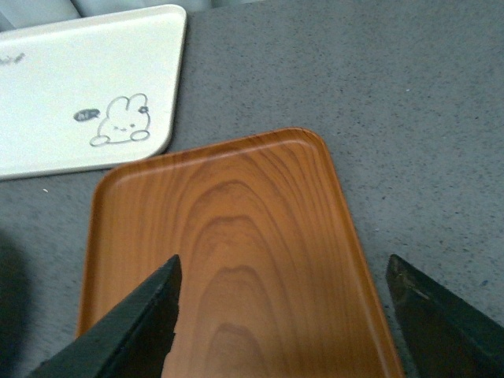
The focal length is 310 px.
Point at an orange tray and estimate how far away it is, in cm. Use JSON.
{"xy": [279, 298], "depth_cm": 22.8}
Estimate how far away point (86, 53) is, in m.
0.427
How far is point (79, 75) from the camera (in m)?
0.404
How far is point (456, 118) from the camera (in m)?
0.285
